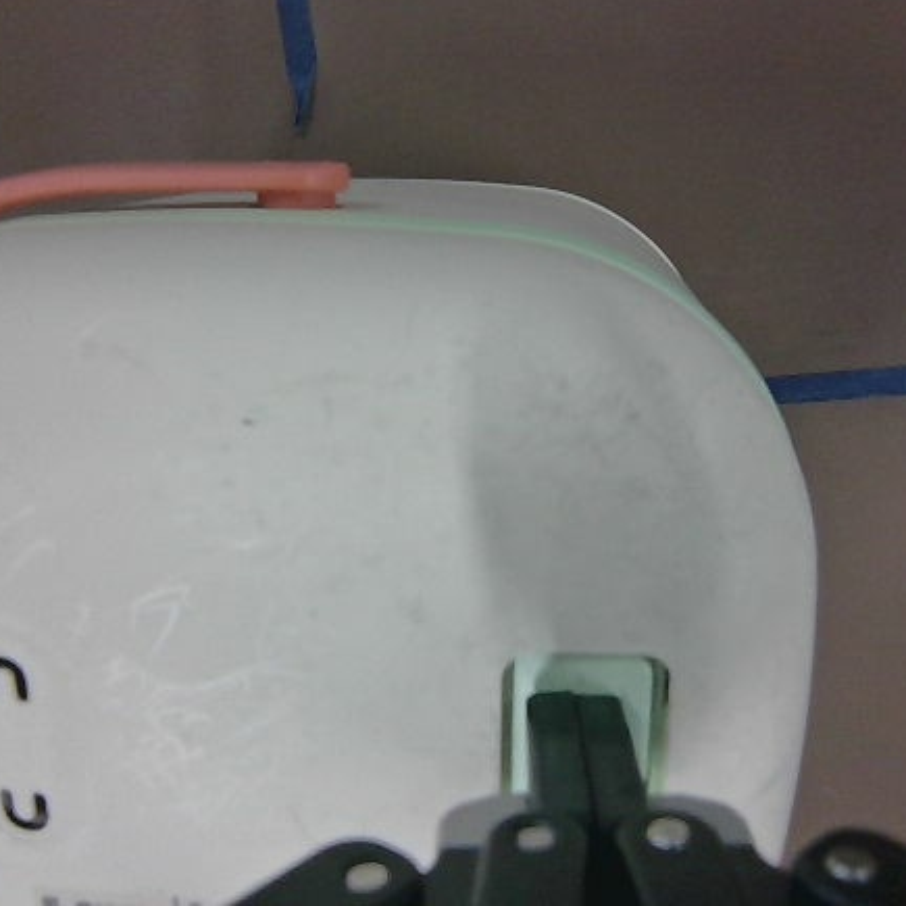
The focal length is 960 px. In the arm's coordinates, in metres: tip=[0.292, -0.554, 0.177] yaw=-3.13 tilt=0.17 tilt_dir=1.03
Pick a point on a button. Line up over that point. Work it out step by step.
Button: pixel (586, 673)
Going straight down, the gripper lands at: (590, 452)
Gap right in the image ≈ 0.001 m
Gap up in the image ≈ 0.021 m, ignoring height (the point only appears below the landing spot because of the viewpoint)
Image right, in the arm's axes = (cos(yaw), sin(yaw)) = (cos(-3.13), sin(-3.13)) = (-1.000, -0.012)
Image up, in the arm's axes = (-sin(yaw), cos(yaw)) = (0.012, -1.000)
Move = gap right × image right + gap up × image up = 0.001 × (-1.000, -0.012) + 0.021 × (0.012, -1.000) = (-0.001, -0.021) m
Target = tip + move = (0.292, -0.554) + (-0.001, -0.021) = (0.291, -0.575) m
Length of the move = √((-0.001)² + (-0.021)²) = 0.021 m
Lined up to begin with (within 0.02 m)? 0.021 ≥ 0.02, so no
